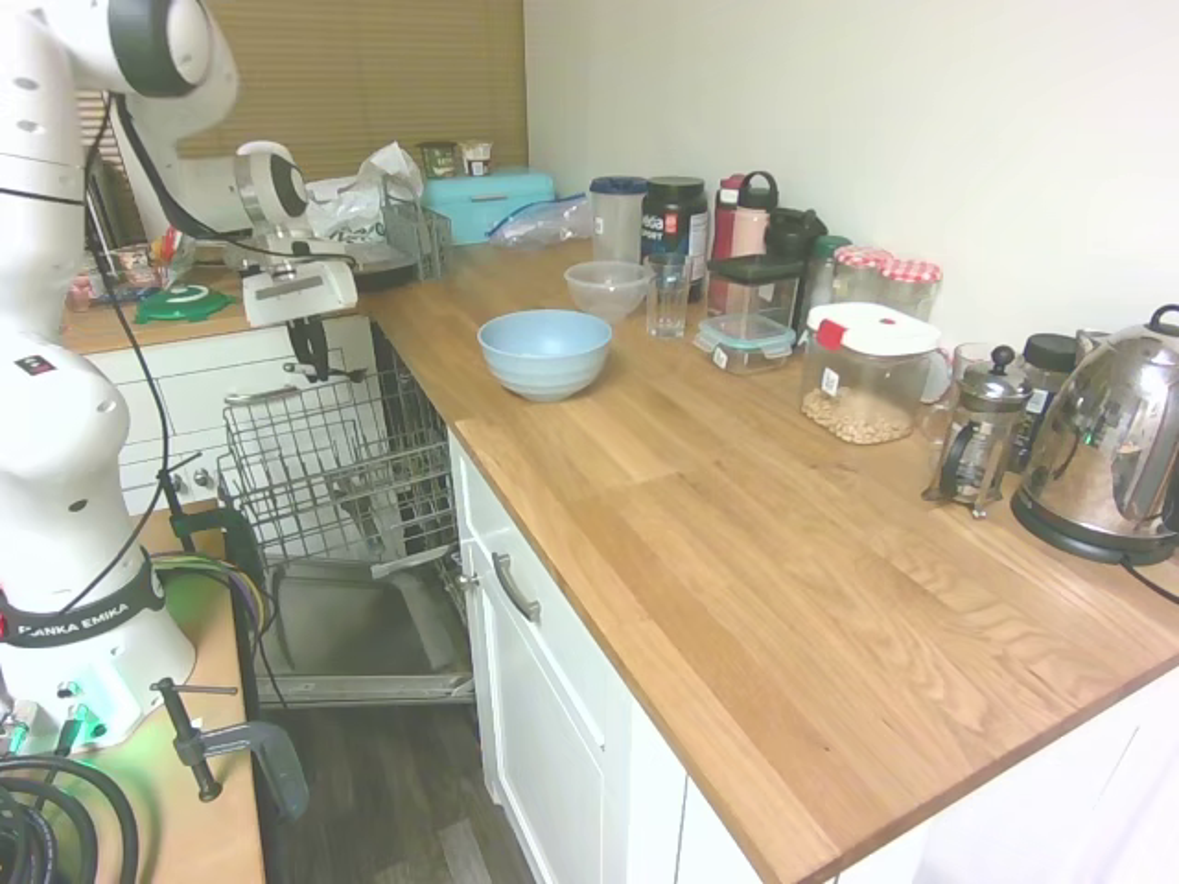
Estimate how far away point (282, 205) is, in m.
0.980
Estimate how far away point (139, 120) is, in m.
0.793
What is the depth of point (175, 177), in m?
0.906
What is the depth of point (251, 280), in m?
1.120
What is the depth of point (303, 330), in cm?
111.1
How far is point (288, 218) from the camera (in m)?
1.004
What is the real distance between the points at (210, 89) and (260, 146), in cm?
28.7
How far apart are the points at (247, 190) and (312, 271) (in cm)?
14.4
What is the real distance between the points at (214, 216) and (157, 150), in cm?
13.2
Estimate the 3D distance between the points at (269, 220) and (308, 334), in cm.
18.2
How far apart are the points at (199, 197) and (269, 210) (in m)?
0.086
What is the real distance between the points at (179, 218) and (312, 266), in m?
0.175
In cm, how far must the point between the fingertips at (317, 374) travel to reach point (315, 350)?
4.1
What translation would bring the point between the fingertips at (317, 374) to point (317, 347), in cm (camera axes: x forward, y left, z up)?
-1.8, -0.7, 4.1
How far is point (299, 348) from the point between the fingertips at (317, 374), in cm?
4.8
